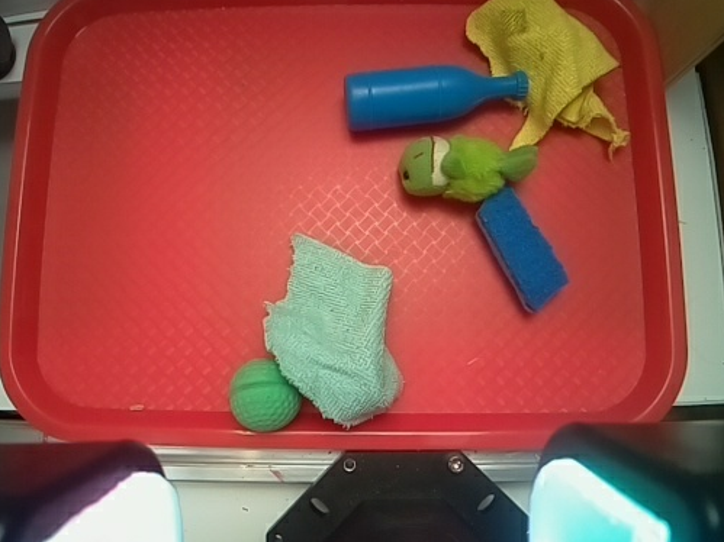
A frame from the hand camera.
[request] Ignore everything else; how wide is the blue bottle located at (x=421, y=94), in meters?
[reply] To grasp the blue bottle located at (x=421, y=94), the gripper must open about 0.032 meters.
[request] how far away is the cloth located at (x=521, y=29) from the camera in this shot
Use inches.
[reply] The range from the camera to the cloth located at (x=521, y=29) is 11.1 inches.
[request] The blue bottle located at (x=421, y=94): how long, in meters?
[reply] From one end to the other, the blue bottle located at (x=421, y=94) is roughly 0.110 meters.
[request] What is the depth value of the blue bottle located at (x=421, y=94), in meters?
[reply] The estimated depth of the blue bottle located at (x=421, y=94) from the camera is 0.279 meters.
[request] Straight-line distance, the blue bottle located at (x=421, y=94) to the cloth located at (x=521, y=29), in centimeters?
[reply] The straight-line distance between the blue bottle located at (x=421, y=94) and the cloth located at (x=521, y=29) is 7.7 centimeters.
